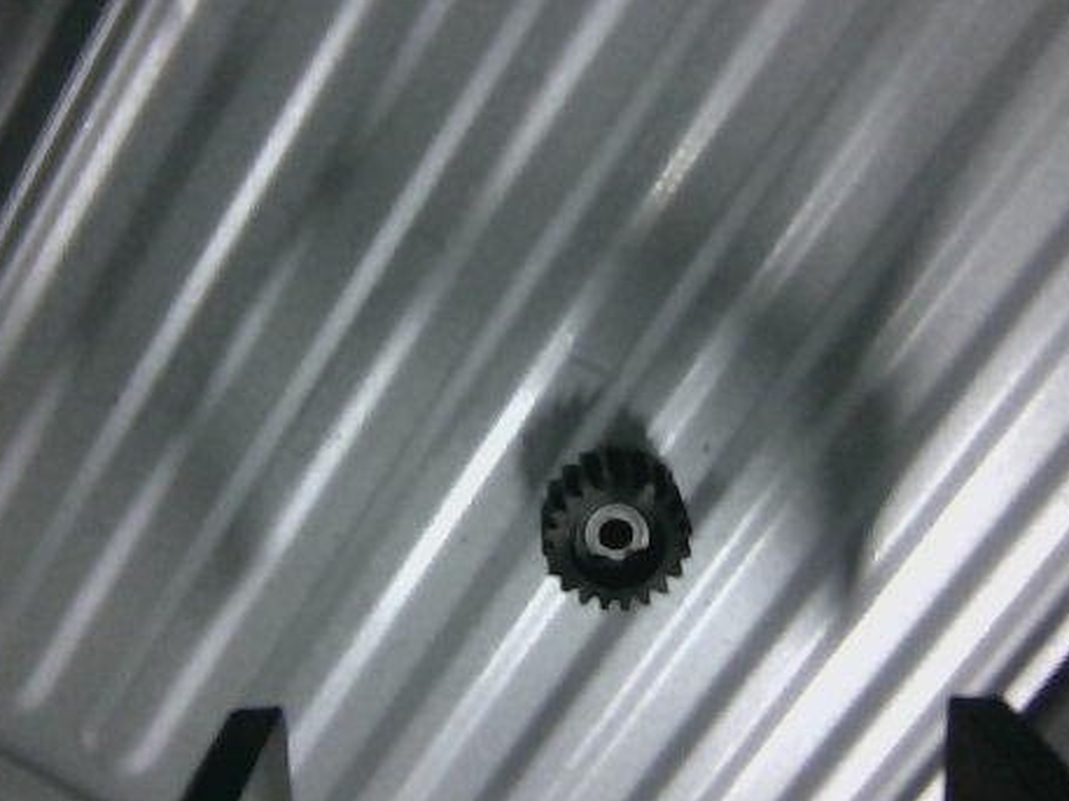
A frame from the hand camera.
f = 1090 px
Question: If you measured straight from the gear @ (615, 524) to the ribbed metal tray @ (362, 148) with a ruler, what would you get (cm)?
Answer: Roughly 6.4 cm in a straight line.

